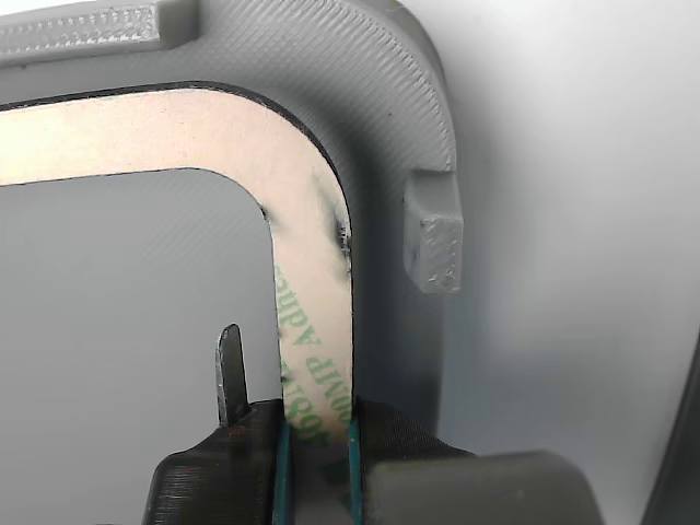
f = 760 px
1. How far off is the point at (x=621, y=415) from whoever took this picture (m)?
about 0.210 m
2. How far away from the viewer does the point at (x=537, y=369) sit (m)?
about 0.204 m
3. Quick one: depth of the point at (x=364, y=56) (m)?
about 0.118 m
